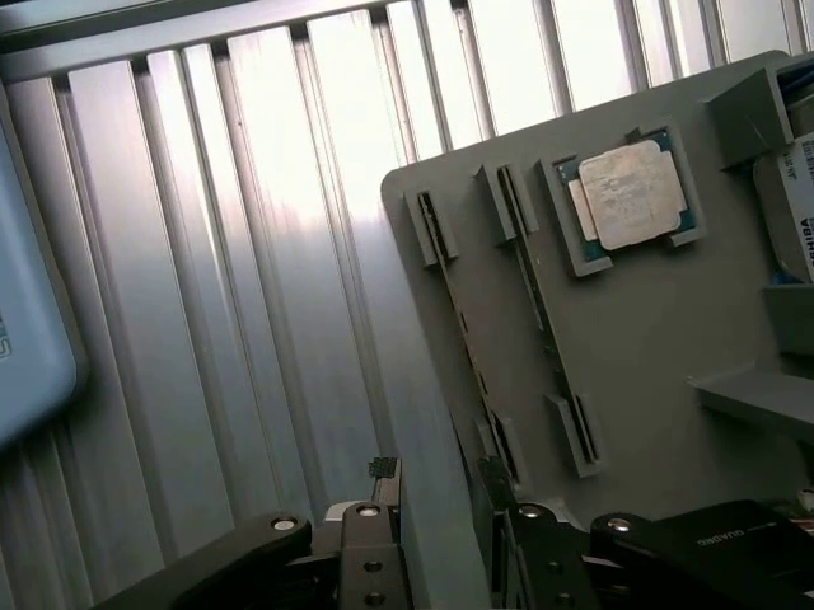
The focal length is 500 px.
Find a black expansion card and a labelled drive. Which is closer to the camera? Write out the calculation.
Black expansion card: at (738, 539), depth ≈ 18.9 cm
Labelled drive: at (794, 210), depth ≈ 21.2 cm
Comparison: 18.9 < 21.2
Answer: black expansion card
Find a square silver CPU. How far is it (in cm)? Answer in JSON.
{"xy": [628, 192], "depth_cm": 22.3}
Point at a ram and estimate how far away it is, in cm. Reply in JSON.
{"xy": [468, 338], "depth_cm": 23.3}
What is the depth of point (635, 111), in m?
0.236
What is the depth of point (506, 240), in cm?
22.4
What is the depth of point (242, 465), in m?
0.247
